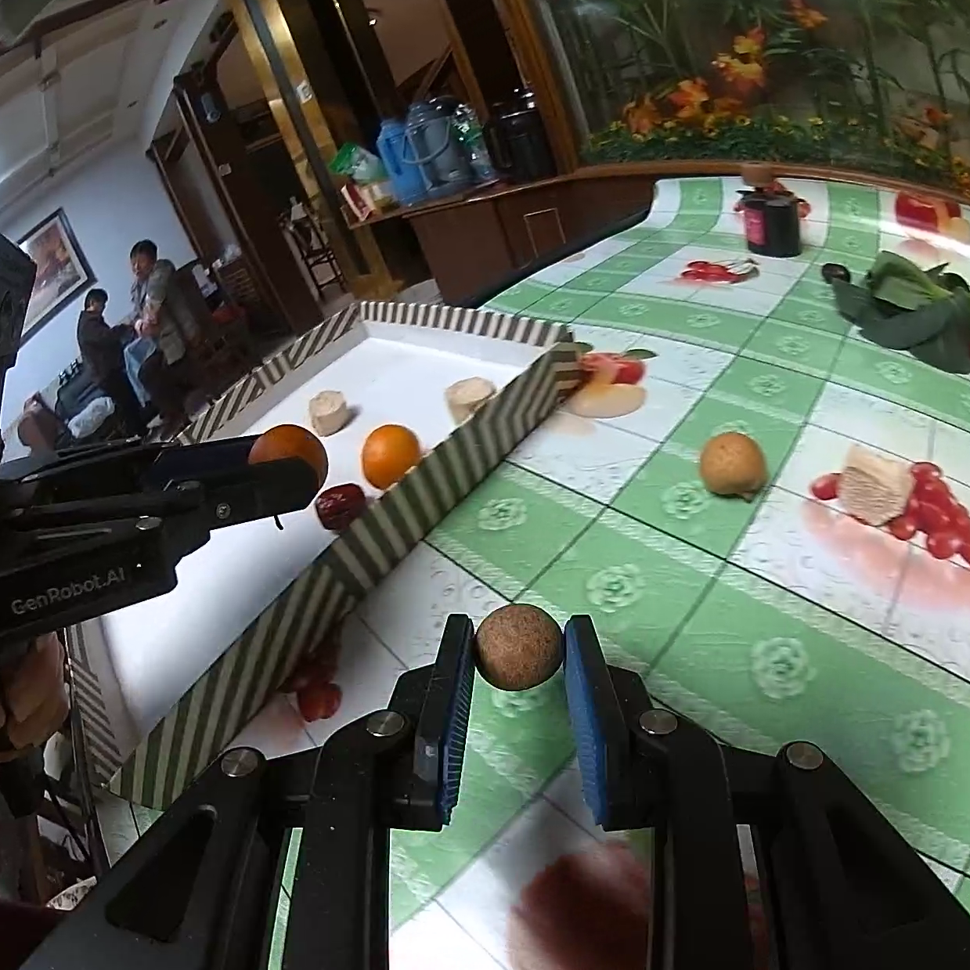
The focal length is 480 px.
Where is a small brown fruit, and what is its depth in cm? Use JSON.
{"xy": [516, 639], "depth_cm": 11.2}
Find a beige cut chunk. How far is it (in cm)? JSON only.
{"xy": [878, 484], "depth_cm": 14.7}
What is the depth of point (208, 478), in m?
0.133
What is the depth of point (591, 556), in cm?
19.0
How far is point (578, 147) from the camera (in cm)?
112.1
